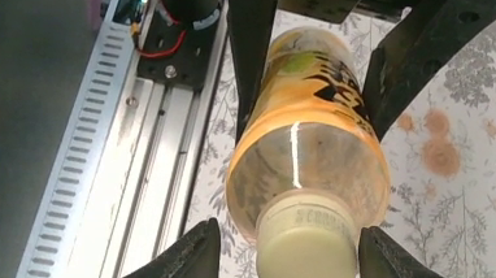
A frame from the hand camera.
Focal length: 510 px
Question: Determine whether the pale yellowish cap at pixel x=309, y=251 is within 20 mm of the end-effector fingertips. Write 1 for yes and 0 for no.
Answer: 1

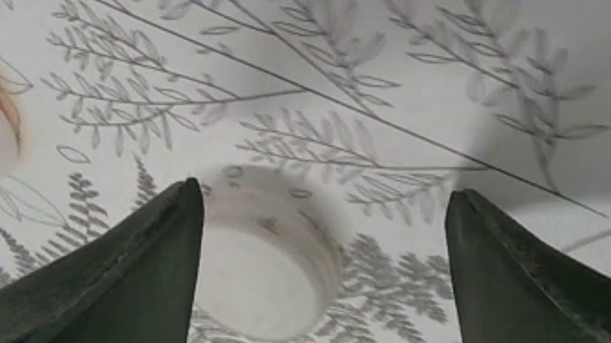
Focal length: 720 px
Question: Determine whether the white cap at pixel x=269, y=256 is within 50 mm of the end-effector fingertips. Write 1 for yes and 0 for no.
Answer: 1

